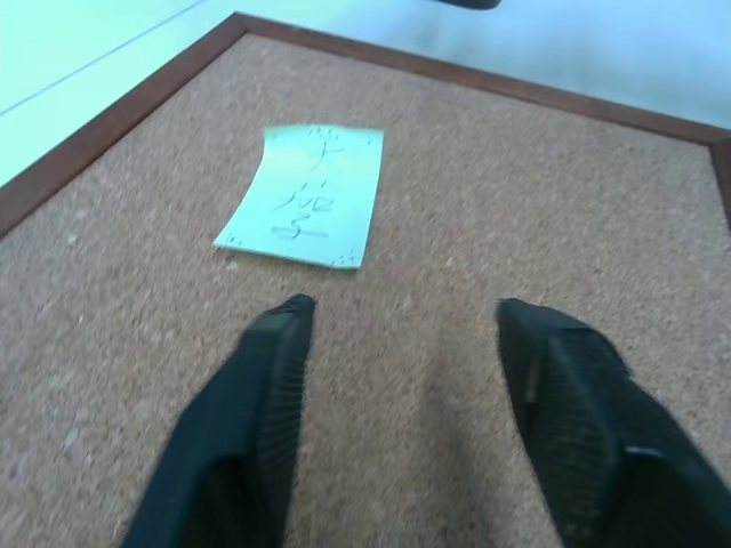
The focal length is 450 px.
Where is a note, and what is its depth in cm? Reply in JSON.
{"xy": [305, 210], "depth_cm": 17.3}
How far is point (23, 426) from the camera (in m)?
0.116
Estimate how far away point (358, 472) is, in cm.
11.6
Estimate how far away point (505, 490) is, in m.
0.115
